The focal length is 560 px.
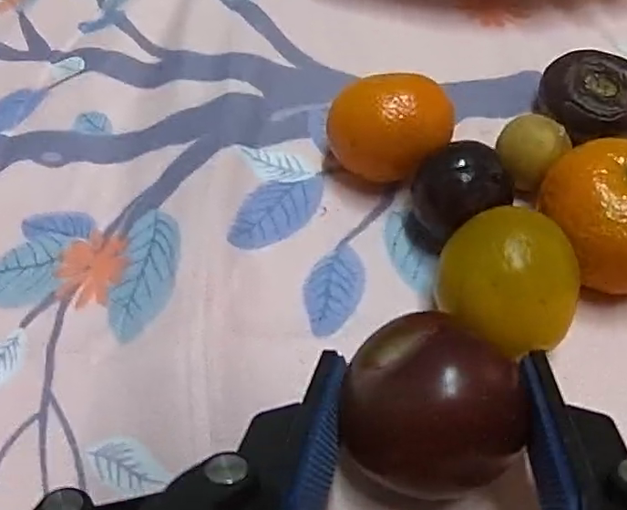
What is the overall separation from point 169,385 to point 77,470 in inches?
1.35

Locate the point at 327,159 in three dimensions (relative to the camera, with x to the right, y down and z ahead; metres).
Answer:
(0.004, -0.031, 0.182)

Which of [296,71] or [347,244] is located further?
[296,71]

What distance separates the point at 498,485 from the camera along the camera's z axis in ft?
0.39

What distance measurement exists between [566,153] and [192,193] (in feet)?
0.37

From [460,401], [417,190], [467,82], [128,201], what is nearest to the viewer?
[460,401]

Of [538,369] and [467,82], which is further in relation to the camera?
[467,82]

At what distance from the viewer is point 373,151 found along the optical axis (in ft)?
0.52

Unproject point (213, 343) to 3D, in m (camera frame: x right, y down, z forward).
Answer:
(-0.027, 0.023, 0.146)

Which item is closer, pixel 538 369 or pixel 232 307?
pixel 538 369

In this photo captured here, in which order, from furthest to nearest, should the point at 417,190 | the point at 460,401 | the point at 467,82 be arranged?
1. the point at 467,82
2. the point at 417,190
3. the point at 460,401

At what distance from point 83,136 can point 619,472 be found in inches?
7.96

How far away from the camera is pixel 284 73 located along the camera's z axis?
0.21 m

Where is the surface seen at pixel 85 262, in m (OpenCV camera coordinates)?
(-0.072, 0.003, 0.166)

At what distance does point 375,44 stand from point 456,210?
107 mm

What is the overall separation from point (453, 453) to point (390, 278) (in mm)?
64

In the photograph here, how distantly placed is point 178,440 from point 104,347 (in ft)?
0.12

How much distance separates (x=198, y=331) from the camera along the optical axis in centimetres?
14.8

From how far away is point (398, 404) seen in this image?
0.331 ft

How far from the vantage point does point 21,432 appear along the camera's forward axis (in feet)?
0.44

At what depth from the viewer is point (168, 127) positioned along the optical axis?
19.6 cm

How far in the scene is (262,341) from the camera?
146 mm

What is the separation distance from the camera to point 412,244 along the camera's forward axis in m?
0.16
